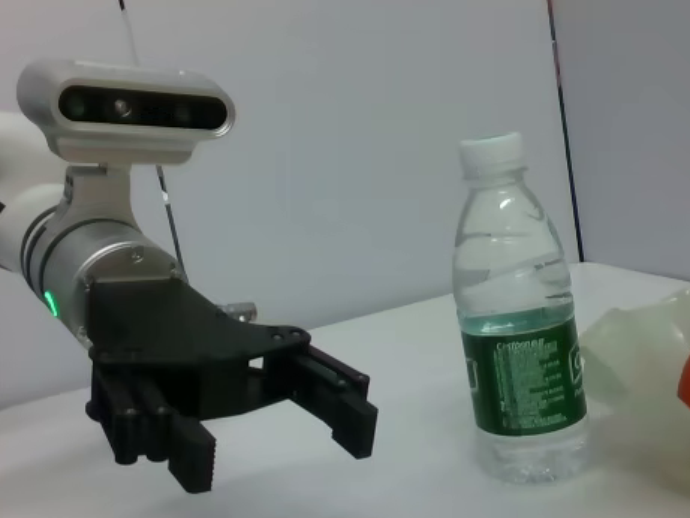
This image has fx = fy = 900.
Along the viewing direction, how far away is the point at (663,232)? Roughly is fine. around 82 centimetres
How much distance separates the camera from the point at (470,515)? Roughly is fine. around 44 centimetres
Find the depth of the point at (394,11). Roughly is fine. around 87 centimetres
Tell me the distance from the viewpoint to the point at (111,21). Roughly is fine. around 81 centimetres
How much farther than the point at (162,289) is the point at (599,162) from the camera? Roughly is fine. around 49 centimetres
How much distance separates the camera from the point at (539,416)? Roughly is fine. around 45 centimetres
